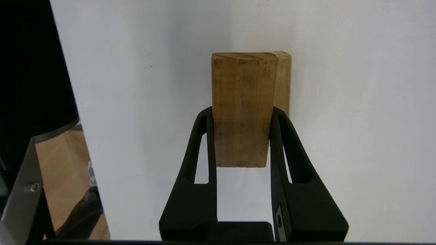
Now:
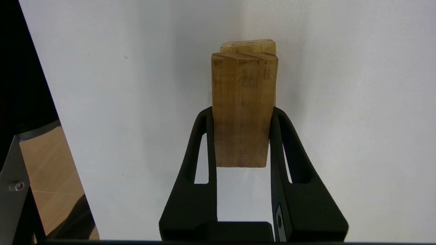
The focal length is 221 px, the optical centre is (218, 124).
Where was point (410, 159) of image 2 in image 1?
[407, 162]
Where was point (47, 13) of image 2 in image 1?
[71, 23]
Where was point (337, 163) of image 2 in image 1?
[340, 166]
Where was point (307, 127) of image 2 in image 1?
[312, 131]
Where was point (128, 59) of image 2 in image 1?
[145, 67]
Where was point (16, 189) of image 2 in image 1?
[32, 190]
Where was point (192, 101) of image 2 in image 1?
[205, 106]
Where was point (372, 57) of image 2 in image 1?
[372, 67]
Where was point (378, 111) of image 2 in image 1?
[378, 117]
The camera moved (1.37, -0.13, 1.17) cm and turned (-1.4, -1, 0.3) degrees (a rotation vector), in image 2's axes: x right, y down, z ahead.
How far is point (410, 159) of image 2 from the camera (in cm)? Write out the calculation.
In image 1: (407, 162)
Lens distortion: small
Without the rotation = (407, 162) rotated by (1.4, 1, -0.3) degrees = (413, 156)
Parallax in x = 413 - 410 = 3 px, too small to triangulate
Depth by eye: about 20.9 cm
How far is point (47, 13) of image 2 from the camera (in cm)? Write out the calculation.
In image 1: (71, 23)
Lens distortion: small
Without the rotation = (71, 23) rotated by (1.4, 1, -0.3) degrees = (74, 18)
Parallax in x = 74 - 47 = 27 px
Pixels from centre = 74 - 218 = -144 px
Depth = (focal length * move right - pixels from centre * move ahead) / parallax = (221 * 1.37 - (-144) * 1.17) / 27 = (302.77 - (-168.48)) / 27 = 471.25 / 27 = 17.5 cm
